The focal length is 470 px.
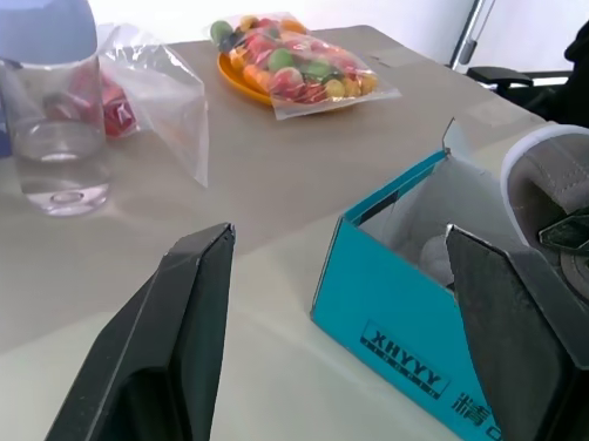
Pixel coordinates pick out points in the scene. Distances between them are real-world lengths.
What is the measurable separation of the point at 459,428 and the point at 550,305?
22.1cm

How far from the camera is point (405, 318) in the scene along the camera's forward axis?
0.243 metres

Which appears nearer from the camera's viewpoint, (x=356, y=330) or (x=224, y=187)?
(x=356, y=330)

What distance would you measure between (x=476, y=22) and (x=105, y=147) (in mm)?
1112

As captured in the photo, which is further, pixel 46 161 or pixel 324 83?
pixel 324 83

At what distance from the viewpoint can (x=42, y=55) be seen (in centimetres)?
25.7

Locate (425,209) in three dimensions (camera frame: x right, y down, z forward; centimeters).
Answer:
(9.2, -0.8, 32.2)

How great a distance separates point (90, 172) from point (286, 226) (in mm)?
153

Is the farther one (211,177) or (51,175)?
(211,177)

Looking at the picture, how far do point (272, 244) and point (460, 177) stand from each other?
145mm

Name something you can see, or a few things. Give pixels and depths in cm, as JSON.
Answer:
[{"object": "orange plate", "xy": [237, 79], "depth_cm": 54.1}]

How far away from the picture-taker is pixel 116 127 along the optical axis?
1.231 ft

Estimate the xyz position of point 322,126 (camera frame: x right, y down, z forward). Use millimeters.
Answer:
(31, -107, 520)

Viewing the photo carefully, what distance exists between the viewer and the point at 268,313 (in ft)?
1.003

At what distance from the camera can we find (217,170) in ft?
1.374

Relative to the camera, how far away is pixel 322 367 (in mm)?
281

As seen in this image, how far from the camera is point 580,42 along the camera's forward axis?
108.7 centimetres

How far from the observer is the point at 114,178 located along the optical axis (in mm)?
389
